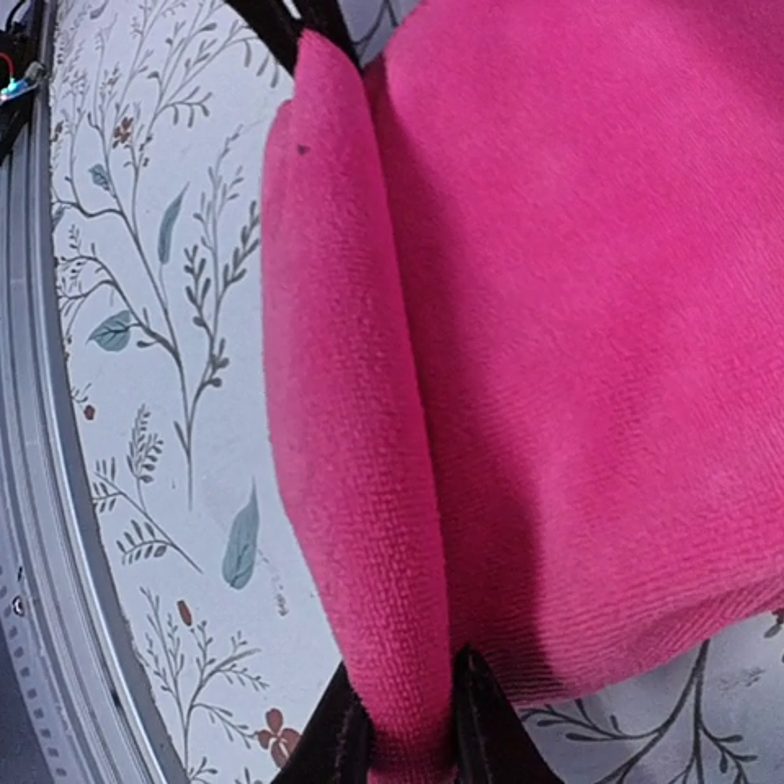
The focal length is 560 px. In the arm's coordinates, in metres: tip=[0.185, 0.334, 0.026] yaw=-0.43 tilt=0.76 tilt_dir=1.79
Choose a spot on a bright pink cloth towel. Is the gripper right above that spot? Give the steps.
Bright pink cloth towel: at (595, 249)
Where the gripper would land: (453, 645)
Offset right in the picture ≈ 0.036 m
Offset up in the picture ≈ 0.073 m
Picture right, in the arm's axes = (cos(yaw), sin(yaw)) = (cos(-0.43), sin(-0.43)) = (0.909, -0.417)
Picture up, in the arm's axes = (-sin(yaw), cos(yaw)) = (0.417, 0.909)
Move = offset right × picture right + offset up × picture up = 0.036 × (0.909, -0.417) + 0.073 × (0.417, 0.909) = (0.063, 0.051) m
Target = tip + move = (0.185, 0.334) + (0.063, 0.051) = (0.248, 0.385) m
Length of the move = √(0.063² + 0.051²) = 0.081 m
Lined up (within 0.02 m)? 0.081 ≥ 0.02, so no
